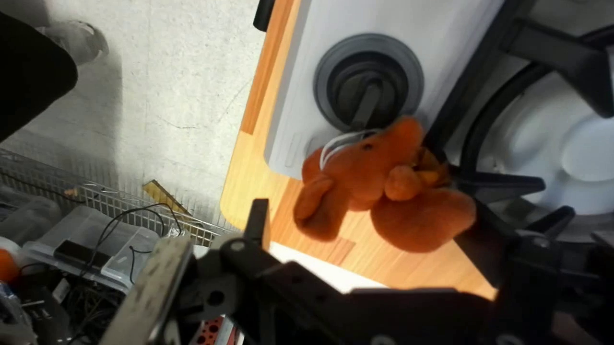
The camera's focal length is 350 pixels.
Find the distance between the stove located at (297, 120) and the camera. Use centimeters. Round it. 18
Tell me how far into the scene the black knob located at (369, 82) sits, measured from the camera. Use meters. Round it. 0.15
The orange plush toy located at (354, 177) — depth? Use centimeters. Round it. 14
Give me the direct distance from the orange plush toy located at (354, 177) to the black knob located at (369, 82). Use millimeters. 44
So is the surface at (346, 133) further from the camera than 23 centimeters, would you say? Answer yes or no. no
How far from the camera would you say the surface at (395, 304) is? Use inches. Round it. 3
